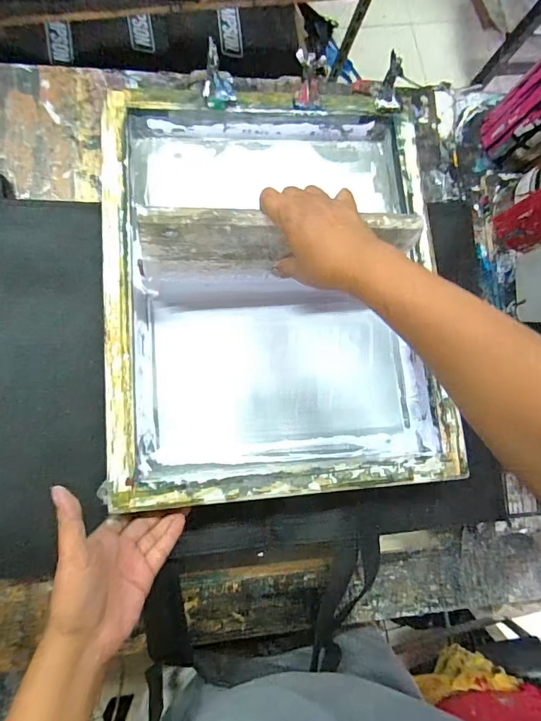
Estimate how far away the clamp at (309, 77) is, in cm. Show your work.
Opposite edges: (305, 46), (301, 110)
Actual size ≈ 8.3 cm
Size in the image = √((305 − 301)² + (110 − 46)²) = 64 px
Focal length ≈ 410 px
Distance = focal length × actual size ÷ size in the image = 410 × 8.3 ÷ 64 = 53.2 cm
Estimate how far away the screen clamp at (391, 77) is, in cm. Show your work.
Opposite edges: (394, 49), (385, 111)
Actual size ≈ 8.3 cm
Size in the image = √((394 − 385)² + (111 − 49)²) = 63 px
Distance = focal length × actual size ÷ size in the image = 410 × 8.3 ÷ 63 = 54.0 cm
